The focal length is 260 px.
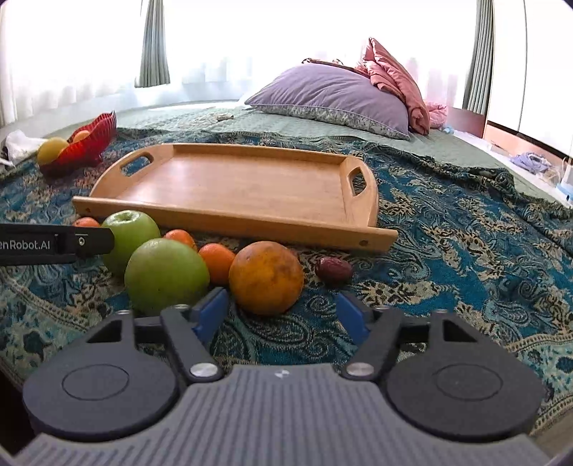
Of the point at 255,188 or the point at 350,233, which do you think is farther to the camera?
the point at 255,188

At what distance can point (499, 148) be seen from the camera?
0.926m

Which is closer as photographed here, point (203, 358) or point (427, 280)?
point (203, 358)

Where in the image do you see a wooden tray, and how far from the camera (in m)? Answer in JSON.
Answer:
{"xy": [243, 189], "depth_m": 0.334}

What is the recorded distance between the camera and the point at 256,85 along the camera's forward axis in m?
1.537

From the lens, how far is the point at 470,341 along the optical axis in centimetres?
6.3

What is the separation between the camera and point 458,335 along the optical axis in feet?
0.227

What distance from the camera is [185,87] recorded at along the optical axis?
1.573 meters

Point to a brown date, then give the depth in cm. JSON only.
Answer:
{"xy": [332, 269], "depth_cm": 20.1}

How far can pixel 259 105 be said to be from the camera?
3.344 feet

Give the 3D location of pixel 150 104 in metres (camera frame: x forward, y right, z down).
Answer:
(1.613, -0.991, -0.937)

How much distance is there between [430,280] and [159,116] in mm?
1235

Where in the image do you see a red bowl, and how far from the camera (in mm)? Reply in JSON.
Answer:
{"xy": [85, 144], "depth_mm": 377}

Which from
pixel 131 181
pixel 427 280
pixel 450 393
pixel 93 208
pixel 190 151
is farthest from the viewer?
pixel 190 151

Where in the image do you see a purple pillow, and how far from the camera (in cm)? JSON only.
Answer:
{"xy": [332, 96], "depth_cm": 88.4}

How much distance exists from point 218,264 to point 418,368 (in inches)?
6.15

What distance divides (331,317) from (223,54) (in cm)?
180.4

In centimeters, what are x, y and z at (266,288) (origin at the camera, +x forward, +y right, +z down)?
(16.2, -1.2, 3.4)

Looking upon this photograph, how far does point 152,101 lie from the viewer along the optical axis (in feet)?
5.266

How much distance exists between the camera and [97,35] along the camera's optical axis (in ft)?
2.957

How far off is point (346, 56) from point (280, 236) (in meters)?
1.582

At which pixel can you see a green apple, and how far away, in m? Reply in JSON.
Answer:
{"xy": [131, 240], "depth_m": 0.176}
